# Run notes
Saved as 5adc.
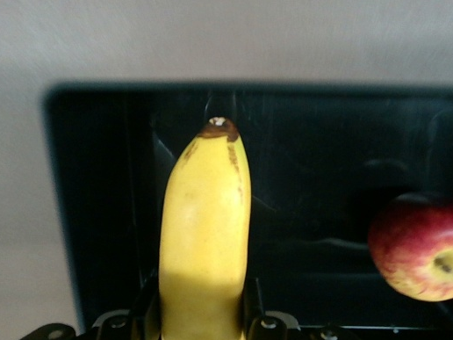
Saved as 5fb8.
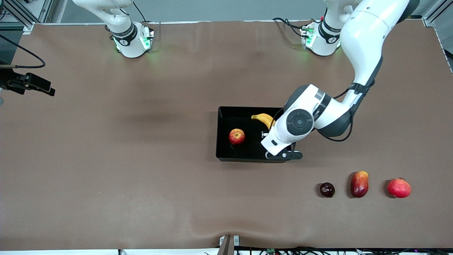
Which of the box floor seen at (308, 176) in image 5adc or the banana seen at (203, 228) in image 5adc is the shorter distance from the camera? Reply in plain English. Out of the box floor seen at (308, 176) in image 5adc and the banana seen at (203, 228) in image 5adc, closest to the camera is the banana.
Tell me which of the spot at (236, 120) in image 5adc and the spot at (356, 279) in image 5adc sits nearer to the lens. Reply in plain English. Between the spot at (236, 120) in image 5adc and the spot at (356, 279) in image 5adc, the one that comes first in depth is the spot at (236, 120) in image 5adc.
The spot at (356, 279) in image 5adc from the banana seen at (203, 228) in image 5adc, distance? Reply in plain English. The distance from the spot at (356, 279) in image 5adc to the banana seen at (203, 228) in image 5adc is 0.230 metres.
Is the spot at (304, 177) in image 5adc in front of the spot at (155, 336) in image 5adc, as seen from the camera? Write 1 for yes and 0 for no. 0
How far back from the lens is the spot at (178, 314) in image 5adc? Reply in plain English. The spot at (178, 314) in image 5adc sits 0.136 metres from the camera.
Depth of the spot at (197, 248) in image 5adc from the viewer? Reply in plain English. Along the camera's viewing axis, the spot at (197, 248) in image 5adc is 0.128 metres out.
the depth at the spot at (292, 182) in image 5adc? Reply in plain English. From the lens, the spot at (292, 182) in image 5adc is about 0.274 metres away.
